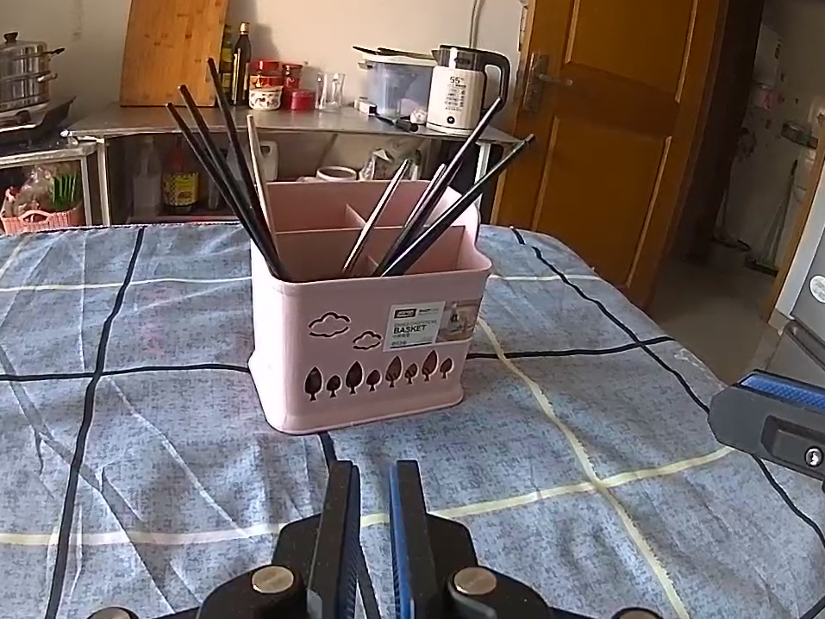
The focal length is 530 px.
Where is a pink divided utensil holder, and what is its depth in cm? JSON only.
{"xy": [359, 347], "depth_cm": 33.3}
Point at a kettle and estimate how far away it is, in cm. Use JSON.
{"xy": [460, 67], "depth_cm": 123.1}
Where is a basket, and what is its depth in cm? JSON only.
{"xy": [34, 219], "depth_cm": 111.3}
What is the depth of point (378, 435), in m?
0.347
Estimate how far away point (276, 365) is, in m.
0.329
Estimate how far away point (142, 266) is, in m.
0.516
